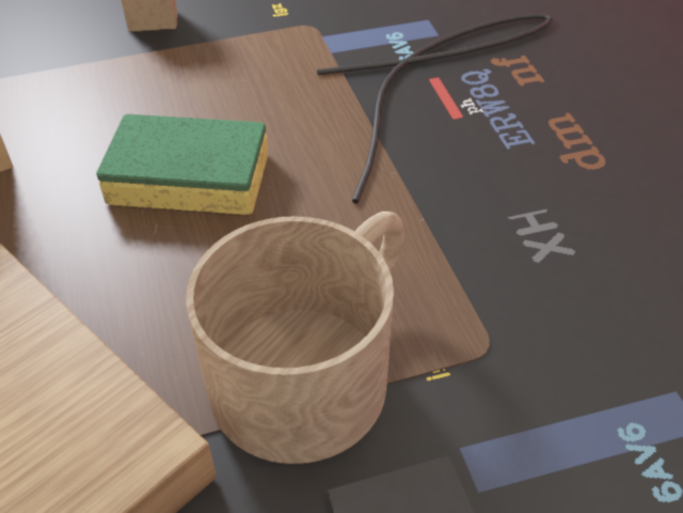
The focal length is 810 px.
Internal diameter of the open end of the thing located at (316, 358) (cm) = 7.9 centimetres
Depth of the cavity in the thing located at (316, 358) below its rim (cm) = 6.2 centimetres
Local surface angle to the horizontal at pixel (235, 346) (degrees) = 0°
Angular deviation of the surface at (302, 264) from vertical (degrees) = 0°
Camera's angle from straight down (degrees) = 43°
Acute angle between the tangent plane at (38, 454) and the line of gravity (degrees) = 90°
